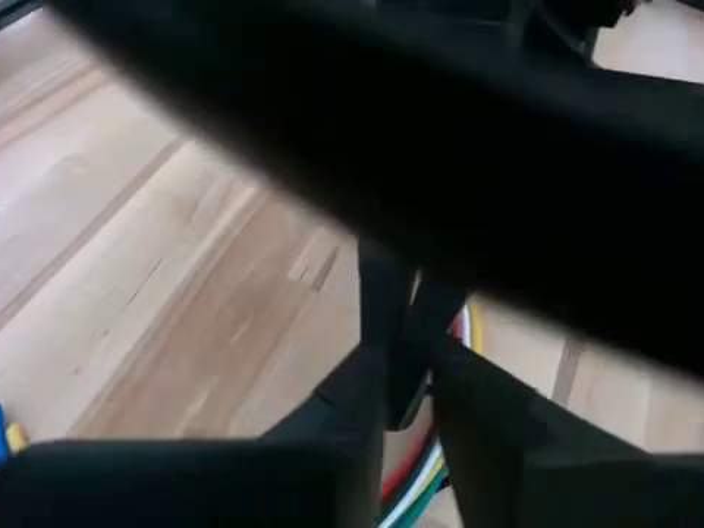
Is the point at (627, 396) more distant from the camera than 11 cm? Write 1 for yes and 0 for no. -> 1
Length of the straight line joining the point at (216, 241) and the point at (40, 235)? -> Close to 7.9 cm.
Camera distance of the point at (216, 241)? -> It's roughly 23.2 cm from the lens.
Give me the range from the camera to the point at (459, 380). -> Close to 8.2 cm.
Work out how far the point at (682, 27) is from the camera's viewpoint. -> About 40.3 cm from the camera.
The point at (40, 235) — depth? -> Depth: 22.2 cm.
